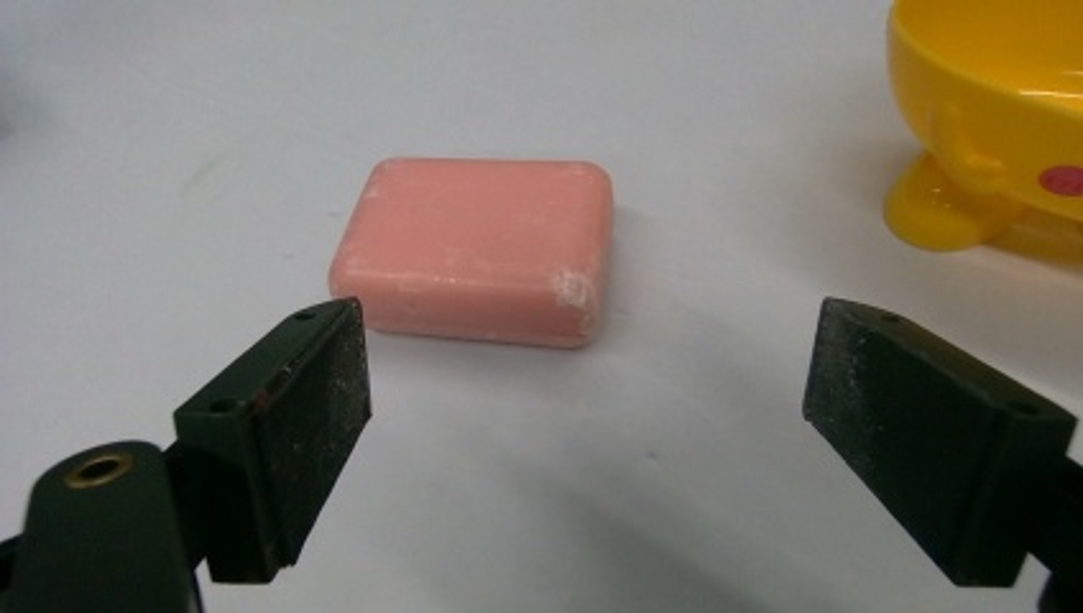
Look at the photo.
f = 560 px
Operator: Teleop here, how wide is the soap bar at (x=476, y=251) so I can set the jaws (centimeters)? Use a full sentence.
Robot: Measured across, the soap bar at (x=476, y=251) comes to 5.4 cm.
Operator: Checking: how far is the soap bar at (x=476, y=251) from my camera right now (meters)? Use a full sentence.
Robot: The camera is separated from the soap bar at (x=476, y=251) by 0.149 m.
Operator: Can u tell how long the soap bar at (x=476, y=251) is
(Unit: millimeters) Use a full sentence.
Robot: Along its longest axis, the soap bar at (x=476, y=251) measures 76 mm.
